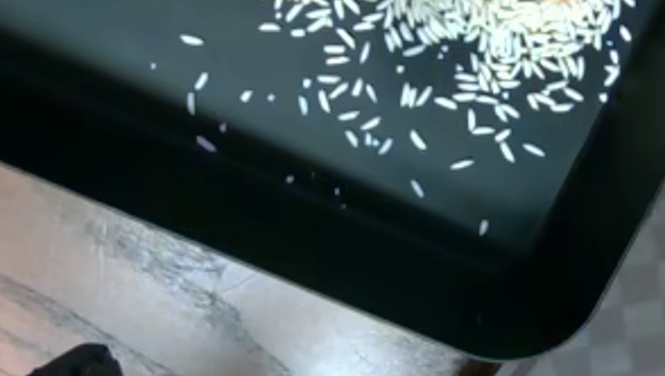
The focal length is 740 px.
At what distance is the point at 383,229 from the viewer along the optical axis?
0.733 ft

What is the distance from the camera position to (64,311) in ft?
0.818

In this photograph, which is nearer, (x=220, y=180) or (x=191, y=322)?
(x=220, y=180)

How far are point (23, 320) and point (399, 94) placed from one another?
0.462 feet

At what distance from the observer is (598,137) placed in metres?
0.208

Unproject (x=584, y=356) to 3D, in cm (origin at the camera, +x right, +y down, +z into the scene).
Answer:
(8.1, 5.4, 23.2)

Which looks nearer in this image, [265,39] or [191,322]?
[265,39]

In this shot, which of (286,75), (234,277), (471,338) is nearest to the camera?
(471,338)

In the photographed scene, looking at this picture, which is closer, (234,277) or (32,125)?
(32,125)

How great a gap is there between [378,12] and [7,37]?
10.6 cm

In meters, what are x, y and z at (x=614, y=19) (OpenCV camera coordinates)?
(0.080, -0.048, 0.198)

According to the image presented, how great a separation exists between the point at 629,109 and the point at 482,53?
1.77 inches

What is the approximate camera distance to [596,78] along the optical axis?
8.04 inches

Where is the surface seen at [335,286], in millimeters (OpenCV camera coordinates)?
(2, 25, 193)

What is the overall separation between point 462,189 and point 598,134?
1.70 inches

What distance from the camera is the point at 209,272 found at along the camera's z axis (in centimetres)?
24.0

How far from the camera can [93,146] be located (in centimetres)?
20.9

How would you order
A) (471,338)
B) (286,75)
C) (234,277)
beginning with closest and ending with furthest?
(471,338), (286,75), (234,277)

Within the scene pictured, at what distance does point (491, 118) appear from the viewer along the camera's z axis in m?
0.211

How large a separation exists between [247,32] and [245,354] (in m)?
0.104

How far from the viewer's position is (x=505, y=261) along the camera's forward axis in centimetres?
22.3

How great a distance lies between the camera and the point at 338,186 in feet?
0.730

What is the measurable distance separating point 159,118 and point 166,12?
31 millimetres
